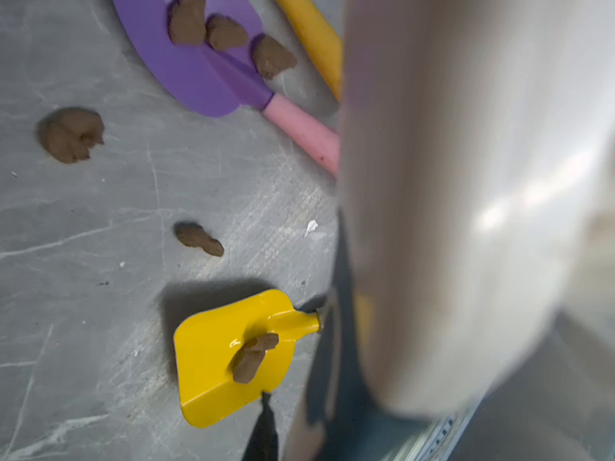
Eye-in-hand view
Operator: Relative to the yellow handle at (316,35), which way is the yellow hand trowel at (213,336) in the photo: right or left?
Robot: left
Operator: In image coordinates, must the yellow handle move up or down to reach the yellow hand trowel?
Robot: down
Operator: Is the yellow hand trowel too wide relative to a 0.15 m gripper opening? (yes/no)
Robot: no
